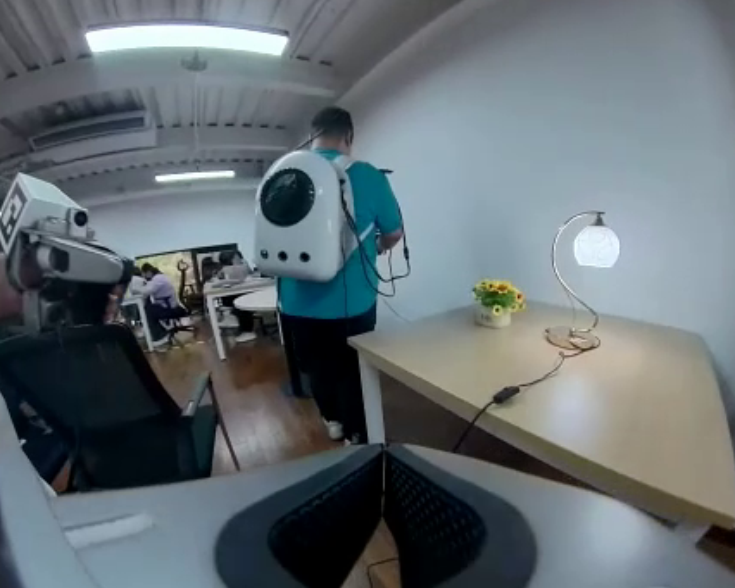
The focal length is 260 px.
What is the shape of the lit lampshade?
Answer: Round, like a globe
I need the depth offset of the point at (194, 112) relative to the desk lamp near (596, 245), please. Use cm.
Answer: Approx. 193.8 centimetres
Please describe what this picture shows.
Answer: The picture shows an office in which a person in a teal shirt wearing a white backpack stands beside a wooden desk with a lit lamp and a small pot of yellow flowers, while other people sit at tables in the background.
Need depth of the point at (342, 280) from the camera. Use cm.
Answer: Approx. 95.3 centimetres
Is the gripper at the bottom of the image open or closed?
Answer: The gripper appears to be closed or very nearly closed, with its two jaws meeting at their tips.
